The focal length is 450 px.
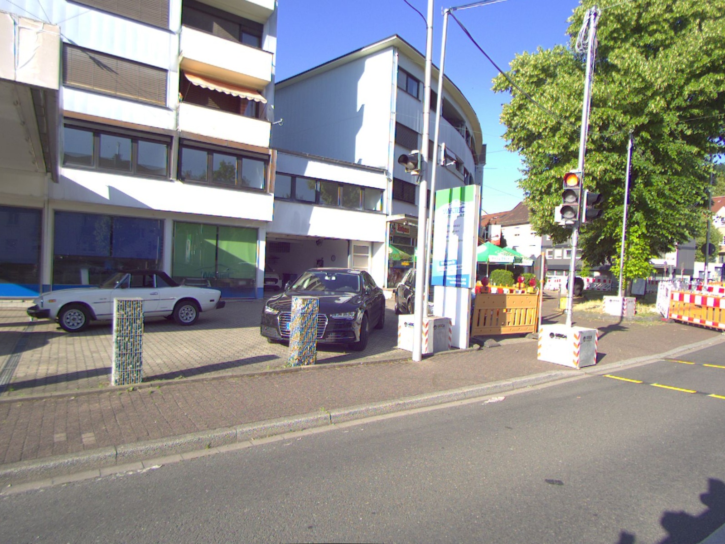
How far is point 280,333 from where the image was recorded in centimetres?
752

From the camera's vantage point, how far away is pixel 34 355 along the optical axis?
20.8 ft

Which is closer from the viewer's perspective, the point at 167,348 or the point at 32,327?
the point at 167,348

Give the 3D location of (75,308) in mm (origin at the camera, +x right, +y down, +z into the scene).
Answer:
(-5966, 737, 8956)

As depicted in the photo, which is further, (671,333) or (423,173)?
(671,333)

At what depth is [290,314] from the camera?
647 cm

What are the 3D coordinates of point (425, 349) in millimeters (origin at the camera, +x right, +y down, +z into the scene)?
(1101, 1322, 8010)

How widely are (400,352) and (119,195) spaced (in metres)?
11.5

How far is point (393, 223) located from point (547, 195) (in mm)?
7507

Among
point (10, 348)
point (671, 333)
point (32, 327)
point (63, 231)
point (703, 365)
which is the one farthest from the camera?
point (63, 231)

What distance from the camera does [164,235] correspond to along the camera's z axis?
52.1 ft

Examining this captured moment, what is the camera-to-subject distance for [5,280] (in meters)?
13.2

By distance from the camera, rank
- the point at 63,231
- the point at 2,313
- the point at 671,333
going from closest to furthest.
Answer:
1. the point at 2,313
2. the point at 671,333
3. the point at 63,231

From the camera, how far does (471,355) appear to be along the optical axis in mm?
7825

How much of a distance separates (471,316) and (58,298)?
8.62 meters

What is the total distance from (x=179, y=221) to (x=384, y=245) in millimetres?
9588

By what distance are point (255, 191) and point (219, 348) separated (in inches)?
421

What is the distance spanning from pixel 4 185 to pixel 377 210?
14298 mm

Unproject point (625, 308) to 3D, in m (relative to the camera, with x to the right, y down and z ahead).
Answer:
(8.85, 1.18, 15.57)

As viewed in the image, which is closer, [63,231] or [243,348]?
[243,348]

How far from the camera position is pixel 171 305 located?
1016 centimetres

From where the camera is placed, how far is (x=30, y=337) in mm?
7766

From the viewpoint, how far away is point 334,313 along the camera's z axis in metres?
7.58
